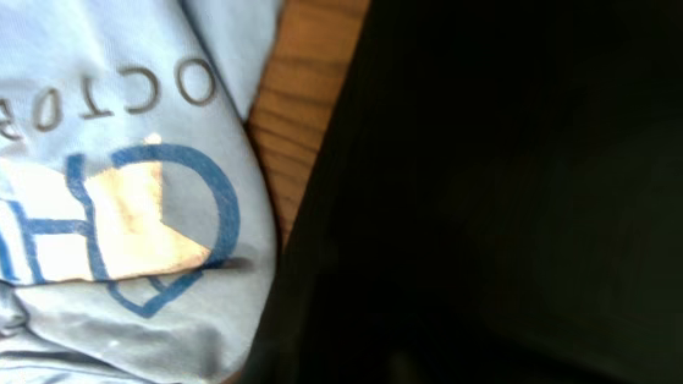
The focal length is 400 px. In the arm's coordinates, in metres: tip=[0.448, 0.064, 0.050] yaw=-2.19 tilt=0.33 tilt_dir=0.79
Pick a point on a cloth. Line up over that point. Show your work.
Cloth: at (111, 234)
Where the gripper would land: (381, 268)
Gap right in the image ≈ -0.096 m
Gap up in the image ≈ 0.006 m
Image right, in the arm's axes = (cos(yaw), sin(yaw)) = (cos(-2.19), sin(-2.19)) = (-0.580, -0.814)
Image up, in the arm's axes = (-sin(yaw), cos(yaw)) = (0.814, -0.580)
Move = gap right × image right + gap up × image up = -0.096 × (-0.580, -0.814) + 0.006 × (0.814, -0.580) = (0.061, 0.075) m
New position = tip + move = (0.448, 0.064) + (0.061, 0.075) = (0.509, 0.139) m
Distance to move = √(0.061² + 0.075²) = 0.097 m
Already lined up (within 0.02 m)? 0.097 ≥ 0.02, so no
